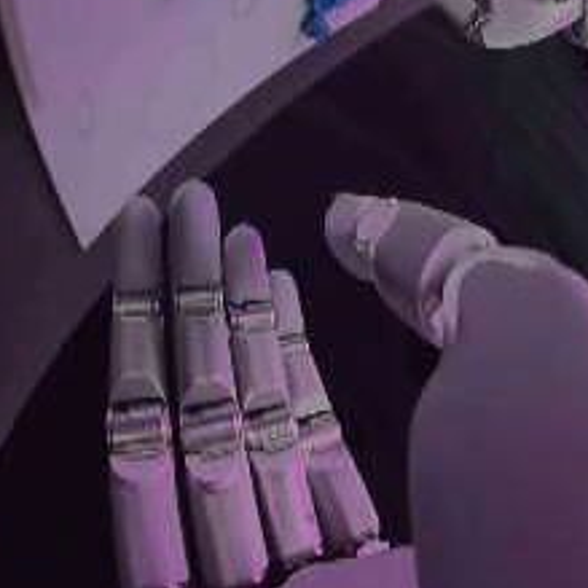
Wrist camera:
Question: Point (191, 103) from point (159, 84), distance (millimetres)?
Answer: 43 mm.

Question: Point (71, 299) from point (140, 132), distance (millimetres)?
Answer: 120 mm.

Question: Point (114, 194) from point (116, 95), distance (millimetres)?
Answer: 64 mm.

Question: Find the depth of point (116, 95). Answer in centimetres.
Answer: 17 cm.

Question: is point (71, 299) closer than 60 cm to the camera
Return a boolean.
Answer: True

